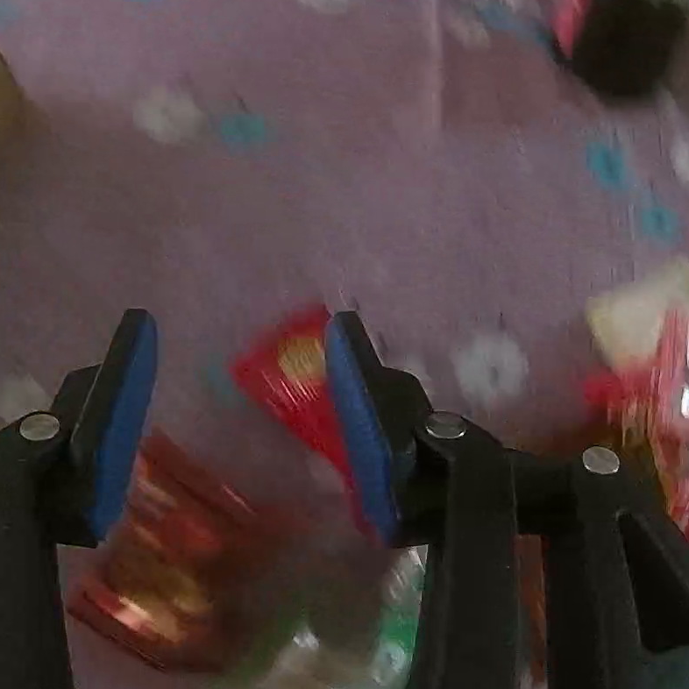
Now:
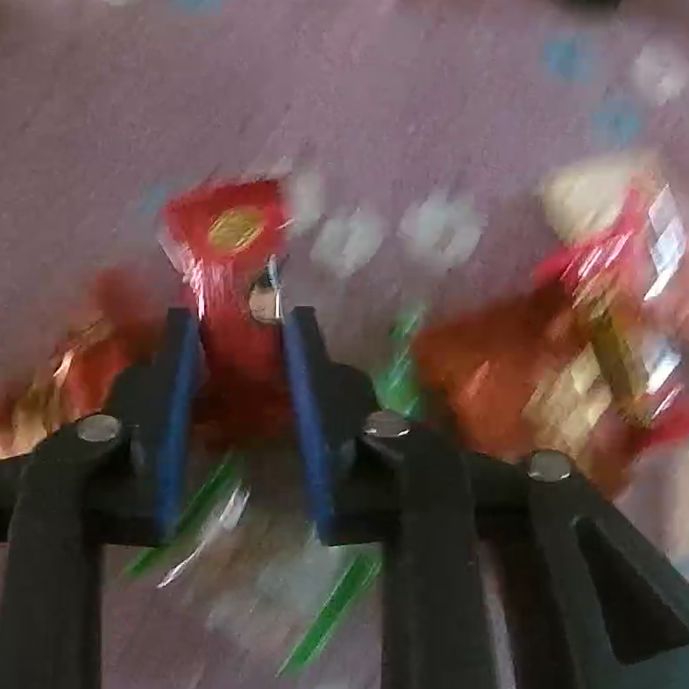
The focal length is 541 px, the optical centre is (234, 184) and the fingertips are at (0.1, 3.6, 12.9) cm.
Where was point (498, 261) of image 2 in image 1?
[549, 386]
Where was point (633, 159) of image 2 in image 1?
[672, 272]
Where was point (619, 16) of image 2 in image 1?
[657, 101]
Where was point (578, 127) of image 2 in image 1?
[623, 235]
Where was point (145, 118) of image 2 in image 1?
[201, 258]
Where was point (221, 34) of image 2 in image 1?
[268, 164]
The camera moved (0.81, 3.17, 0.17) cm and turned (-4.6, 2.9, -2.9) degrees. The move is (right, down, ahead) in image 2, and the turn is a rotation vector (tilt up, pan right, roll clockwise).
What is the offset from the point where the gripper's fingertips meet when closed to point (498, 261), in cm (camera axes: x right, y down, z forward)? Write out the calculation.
Same point in image 1: (549, 386)
Lens distortion: too large to triangulate
Estimated depth ≈ 14.6 cm
Right of the camera ≈ 7.8 cm
Down from the camera ≈ 2.3 cm
Offset = (right, down, depth) - fingertips = (7.8, 2.3, 14.6) - (0.1, 3.6, 12.9) = (7.7, -1.3, 1.7) cm
Is that point where the fingertips would close? no
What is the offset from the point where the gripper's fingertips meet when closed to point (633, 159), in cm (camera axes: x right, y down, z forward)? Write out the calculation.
Same point in image 1: (672, 272)
Lens distortion: too large to triangulate
Estimated depth ≈ 15.9 cm
Right of the camera ≈ 14.6 cm
Down from the camera ≈ -0.9 cm
Offset = (right, down, depth) - fingertips = (14.6, -0.9, 15.9) - (0.1, 3.6, 12.9) = (14.5, -4.5, 3.0) cm
Is that point where the fingertips would close? no
